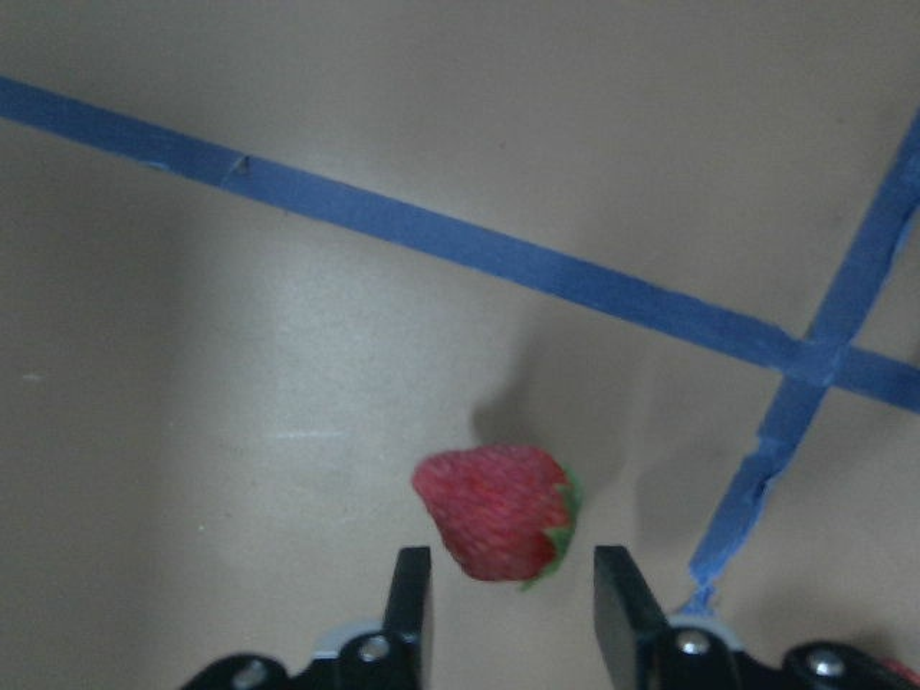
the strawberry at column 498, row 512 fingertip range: 2.8 cm.
